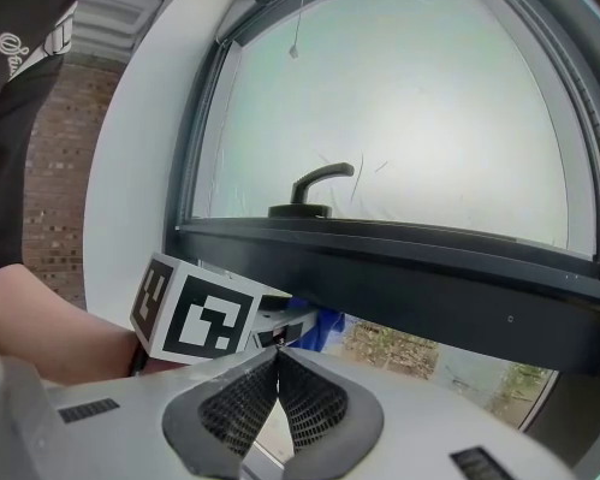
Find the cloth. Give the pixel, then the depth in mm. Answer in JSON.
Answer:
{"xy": [320, 326], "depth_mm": 210}

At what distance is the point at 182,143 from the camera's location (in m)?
0.483

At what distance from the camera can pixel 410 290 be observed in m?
0.156

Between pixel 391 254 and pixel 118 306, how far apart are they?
0.696 metres

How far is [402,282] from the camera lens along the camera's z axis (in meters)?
0.160

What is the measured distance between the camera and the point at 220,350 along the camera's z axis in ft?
0.305

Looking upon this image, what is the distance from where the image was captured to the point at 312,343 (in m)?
0.209

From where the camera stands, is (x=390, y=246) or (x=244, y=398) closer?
(x=244, y=398)

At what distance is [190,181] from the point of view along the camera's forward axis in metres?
0.483

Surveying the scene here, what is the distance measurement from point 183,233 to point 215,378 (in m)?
0.536

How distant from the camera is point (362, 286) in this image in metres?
0.182

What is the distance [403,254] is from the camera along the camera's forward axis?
6.21 inches

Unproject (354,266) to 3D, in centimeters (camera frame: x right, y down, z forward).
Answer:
(5.8, 2.7, 18.8)

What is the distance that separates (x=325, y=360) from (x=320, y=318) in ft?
0.437

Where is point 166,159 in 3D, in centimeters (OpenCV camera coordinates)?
(-40.3, -26.3, 46.0)

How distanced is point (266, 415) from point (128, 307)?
2.038 ft

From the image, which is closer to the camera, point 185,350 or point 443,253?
point 185,350

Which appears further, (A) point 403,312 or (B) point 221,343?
(A) point 403,312
